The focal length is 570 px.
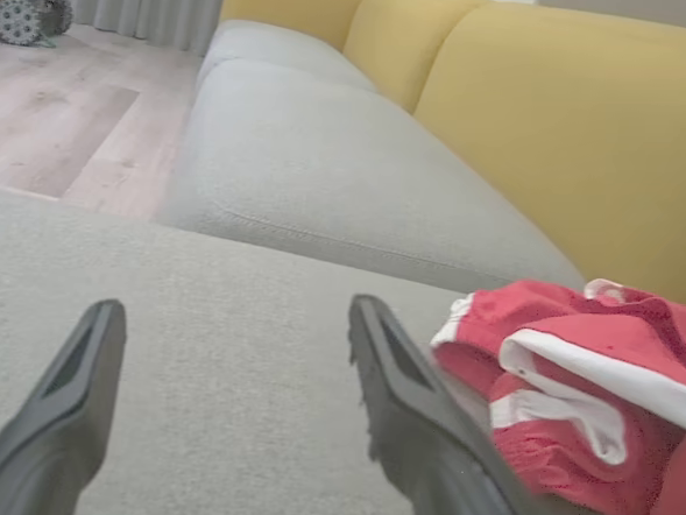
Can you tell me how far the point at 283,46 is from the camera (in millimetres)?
2039

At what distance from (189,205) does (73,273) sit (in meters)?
0.334

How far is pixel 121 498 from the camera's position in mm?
225

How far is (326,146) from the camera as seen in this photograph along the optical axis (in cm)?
90.2

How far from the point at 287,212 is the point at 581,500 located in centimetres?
45.7

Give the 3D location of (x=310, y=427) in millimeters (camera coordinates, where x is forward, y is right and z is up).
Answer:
(301, -17, -89)

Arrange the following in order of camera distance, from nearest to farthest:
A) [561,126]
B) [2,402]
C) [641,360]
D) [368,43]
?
[2,402]
[641,360]
[561,126]
[368,43]

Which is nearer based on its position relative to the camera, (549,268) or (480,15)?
(549,268)

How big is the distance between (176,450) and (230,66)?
132.8 cm

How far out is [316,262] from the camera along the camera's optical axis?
503mm

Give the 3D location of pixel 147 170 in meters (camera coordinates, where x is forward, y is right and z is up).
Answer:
(1.538, -0.545, 0.245)

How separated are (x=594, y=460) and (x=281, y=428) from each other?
0.145 metres

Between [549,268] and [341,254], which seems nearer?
[341,254]

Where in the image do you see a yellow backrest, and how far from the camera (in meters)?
(652, 138), 0.853 meters

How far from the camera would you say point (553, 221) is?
992mm

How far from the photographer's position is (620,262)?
0.842m

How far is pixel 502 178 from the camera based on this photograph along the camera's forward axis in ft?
3.828

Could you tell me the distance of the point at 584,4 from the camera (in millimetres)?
1659
